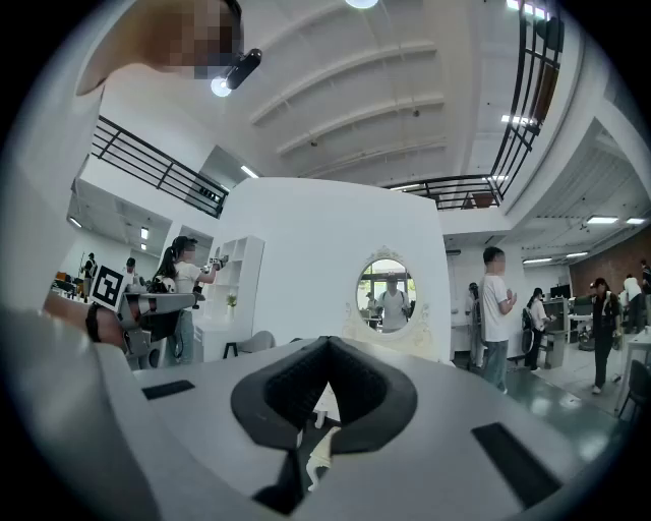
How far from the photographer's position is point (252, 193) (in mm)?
2563

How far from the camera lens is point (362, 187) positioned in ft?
4.823

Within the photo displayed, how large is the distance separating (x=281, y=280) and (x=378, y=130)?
497.0cm

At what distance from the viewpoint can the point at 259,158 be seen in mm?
4252

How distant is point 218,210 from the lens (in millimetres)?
3225

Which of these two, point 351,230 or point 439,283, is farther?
point 351,230

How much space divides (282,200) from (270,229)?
44.7 cm

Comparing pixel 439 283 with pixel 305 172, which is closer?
pixel 439 283

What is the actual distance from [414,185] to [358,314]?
3195 millimetres

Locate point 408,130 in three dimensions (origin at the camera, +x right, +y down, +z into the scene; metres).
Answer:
(2.370, -3.863, 3.416)

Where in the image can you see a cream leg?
(317, 448)

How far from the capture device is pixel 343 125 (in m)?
3.566

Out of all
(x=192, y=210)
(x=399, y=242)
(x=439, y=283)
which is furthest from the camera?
(x=192, y=210)

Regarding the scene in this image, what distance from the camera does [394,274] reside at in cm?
114.0

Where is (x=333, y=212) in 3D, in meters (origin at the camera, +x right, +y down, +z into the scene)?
(0.051, -0.508, 1.543)

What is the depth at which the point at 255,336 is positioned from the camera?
1502 millimetres

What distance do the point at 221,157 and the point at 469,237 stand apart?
6555 millimetres

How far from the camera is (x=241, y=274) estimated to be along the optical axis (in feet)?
5.380
